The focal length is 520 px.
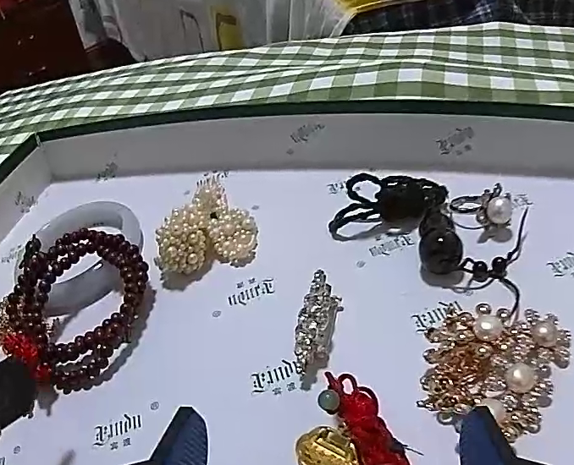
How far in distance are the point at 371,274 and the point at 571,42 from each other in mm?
340

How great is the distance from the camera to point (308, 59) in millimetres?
419

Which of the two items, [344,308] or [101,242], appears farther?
[101,242]

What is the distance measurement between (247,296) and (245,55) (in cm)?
30.2

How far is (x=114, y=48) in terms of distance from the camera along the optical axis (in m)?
2.143

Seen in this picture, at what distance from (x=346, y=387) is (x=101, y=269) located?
0.400 feet

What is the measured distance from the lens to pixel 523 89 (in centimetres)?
28.6

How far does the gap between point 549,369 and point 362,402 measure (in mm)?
62

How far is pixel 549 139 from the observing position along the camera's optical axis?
215 mm

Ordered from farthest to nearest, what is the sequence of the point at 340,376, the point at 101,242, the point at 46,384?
the point at 101,242 → the point at 46,384 → the point at 340,376

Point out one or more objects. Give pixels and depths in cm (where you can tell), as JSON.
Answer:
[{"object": "gold pearl brooch", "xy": [505, 369], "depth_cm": 14.2}, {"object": "pearl ring", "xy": [492, 209]}, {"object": "crystal brooch", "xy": [318, 319], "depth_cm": 17.9}, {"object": "black cord pendant", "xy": [429, 226]}]

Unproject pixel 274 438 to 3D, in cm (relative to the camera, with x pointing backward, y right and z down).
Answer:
(-15.1, -0.4, 6.3)

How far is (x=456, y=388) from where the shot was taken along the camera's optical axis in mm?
147

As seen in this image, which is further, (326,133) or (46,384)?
(326,133)

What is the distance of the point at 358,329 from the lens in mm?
177

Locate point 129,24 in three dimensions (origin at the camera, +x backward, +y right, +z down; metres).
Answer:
(-1.381, -0.458, -0.605)

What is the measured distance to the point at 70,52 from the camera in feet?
6.370

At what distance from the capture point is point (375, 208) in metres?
0.216
